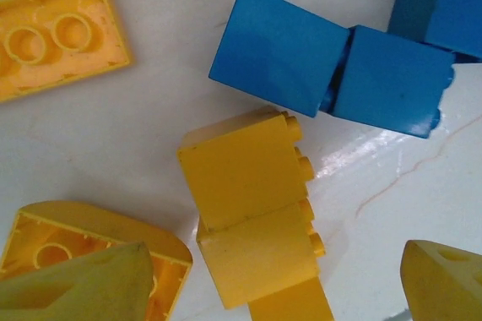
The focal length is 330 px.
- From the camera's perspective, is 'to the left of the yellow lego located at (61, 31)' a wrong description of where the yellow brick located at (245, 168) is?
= yes
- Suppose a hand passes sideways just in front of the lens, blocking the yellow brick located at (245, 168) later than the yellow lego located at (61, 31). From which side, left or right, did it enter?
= left
